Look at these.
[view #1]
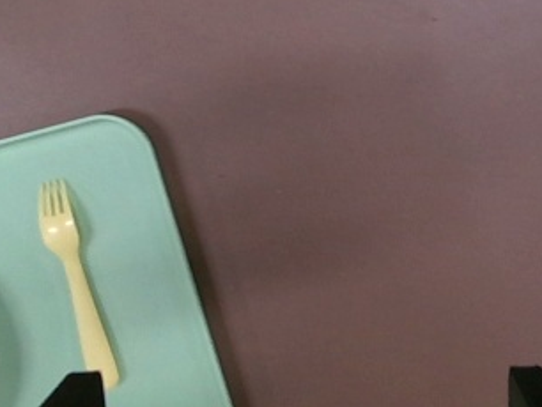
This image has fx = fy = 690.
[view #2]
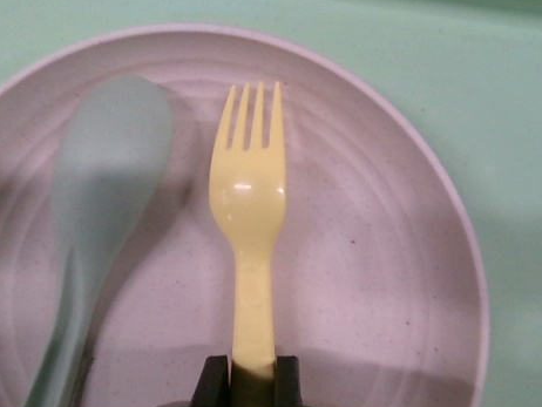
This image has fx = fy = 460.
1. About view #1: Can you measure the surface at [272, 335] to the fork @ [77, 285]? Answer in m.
0.144 meters
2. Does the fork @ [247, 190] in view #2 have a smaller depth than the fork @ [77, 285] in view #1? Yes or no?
yes
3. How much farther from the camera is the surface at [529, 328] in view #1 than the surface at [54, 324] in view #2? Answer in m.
0.310 meters
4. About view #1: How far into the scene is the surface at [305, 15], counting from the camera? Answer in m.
0.444 meters
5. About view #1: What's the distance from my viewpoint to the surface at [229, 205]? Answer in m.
0.490 meters
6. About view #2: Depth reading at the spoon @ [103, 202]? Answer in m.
0.148 meters
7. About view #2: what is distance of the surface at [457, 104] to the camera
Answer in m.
0.170 meters
